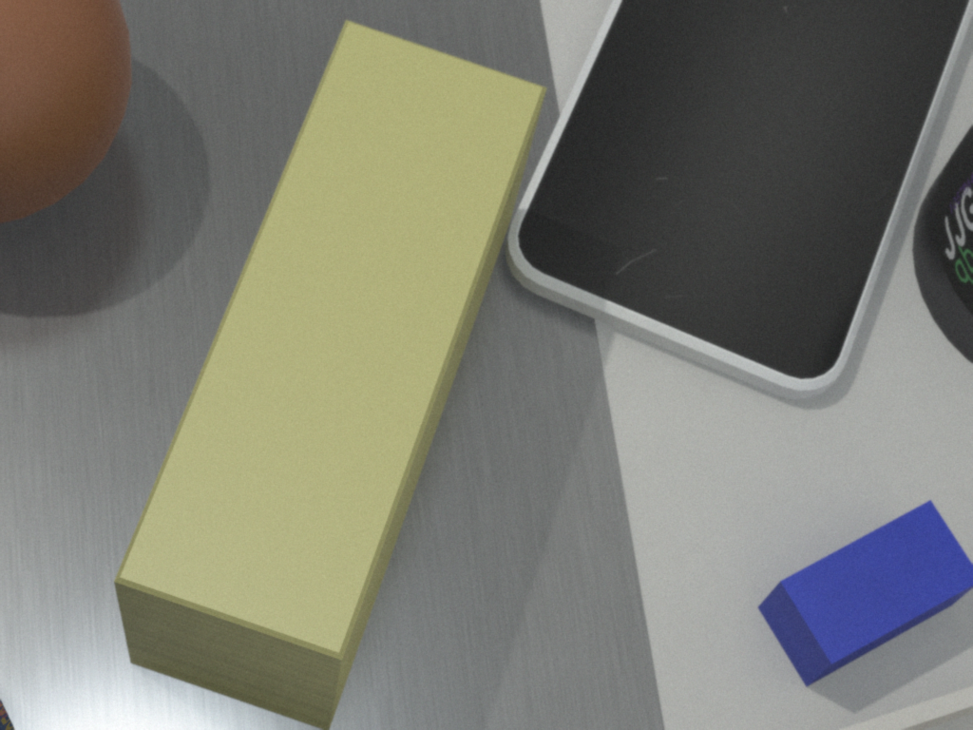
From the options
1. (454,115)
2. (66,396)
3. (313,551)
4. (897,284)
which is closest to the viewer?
(313,551)

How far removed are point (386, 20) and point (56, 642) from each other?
15.9cm

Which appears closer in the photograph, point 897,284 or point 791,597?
point 791,597

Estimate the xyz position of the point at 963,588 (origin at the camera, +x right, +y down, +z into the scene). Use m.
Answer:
(0.095, 0.045, 0.404)

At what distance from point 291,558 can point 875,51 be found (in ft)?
0.646

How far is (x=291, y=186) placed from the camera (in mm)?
377

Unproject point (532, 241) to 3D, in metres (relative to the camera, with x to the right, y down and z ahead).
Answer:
(0.010, -0.026, 0.435)

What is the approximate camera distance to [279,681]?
37.3 cm

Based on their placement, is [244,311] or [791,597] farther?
[791,597]

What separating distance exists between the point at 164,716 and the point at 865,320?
0.569 ft

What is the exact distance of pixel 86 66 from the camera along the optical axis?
390mm

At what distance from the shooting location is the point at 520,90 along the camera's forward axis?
15.36 inches

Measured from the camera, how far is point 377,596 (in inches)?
16.13

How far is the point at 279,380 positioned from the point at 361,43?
0.072m

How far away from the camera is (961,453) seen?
0.437 meters

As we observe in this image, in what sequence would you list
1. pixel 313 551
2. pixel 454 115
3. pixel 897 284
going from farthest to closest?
pixel 897 284, pixel 454 115, pixel 313 551

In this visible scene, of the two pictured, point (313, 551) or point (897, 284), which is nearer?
point (313, 551)

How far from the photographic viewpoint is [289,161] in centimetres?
37.9

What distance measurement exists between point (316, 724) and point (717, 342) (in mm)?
117

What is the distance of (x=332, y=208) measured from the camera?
0.376 metres

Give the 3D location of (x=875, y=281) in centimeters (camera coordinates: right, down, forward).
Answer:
(8.5, -1.8, 44.2)

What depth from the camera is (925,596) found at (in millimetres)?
403

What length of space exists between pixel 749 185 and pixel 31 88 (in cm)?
15.8
